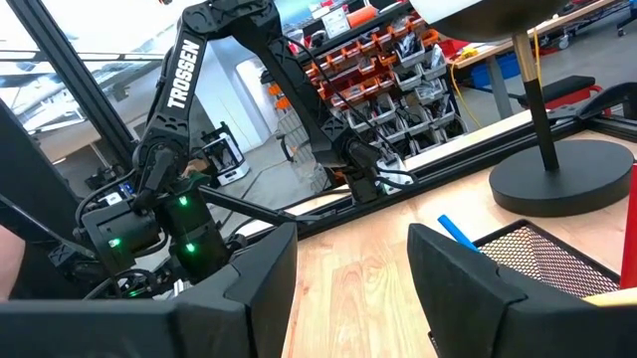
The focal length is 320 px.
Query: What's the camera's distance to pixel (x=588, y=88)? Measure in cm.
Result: 205 centimetres.
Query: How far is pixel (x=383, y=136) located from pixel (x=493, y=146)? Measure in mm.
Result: 1646 millimetres.
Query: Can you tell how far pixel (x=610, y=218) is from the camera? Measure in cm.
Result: 33 centimetres.
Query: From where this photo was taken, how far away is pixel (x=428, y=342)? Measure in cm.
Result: 30 centimetres.
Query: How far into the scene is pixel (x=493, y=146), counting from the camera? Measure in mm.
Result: 568 millimetres.
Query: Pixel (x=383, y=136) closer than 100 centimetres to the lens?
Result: No.
